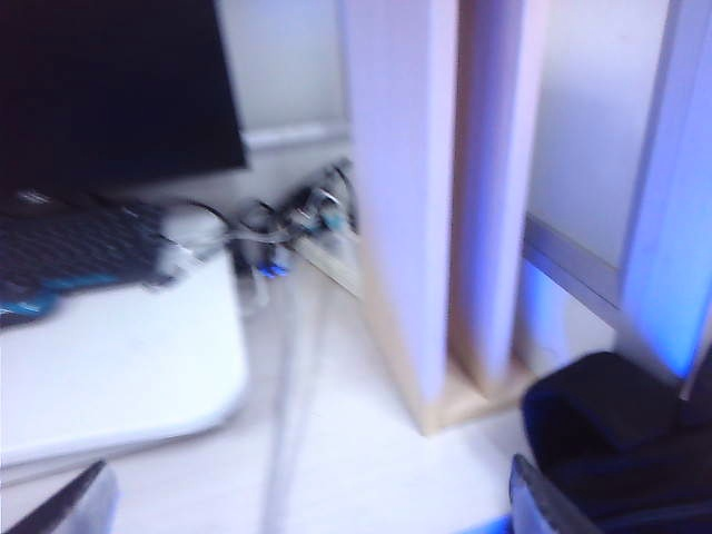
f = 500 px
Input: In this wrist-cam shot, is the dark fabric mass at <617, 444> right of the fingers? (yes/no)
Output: yes
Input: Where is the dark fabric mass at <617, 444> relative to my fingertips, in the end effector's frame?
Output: right 15.9 cm / down 17.0 cm / forward 14.5 cm
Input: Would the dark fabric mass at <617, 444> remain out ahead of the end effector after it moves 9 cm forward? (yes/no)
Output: yes
